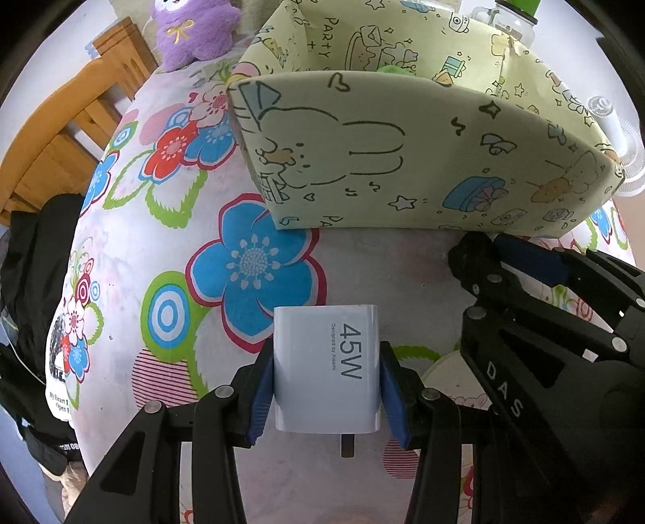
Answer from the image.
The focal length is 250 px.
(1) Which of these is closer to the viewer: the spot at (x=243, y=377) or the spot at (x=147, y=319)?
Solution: the spot at (x=243, y=377)
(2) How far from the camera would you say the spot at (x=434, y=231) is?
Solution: 13.9 centimetres
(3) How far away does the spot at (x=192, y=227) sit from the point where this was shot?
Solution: 14.6 centimetres
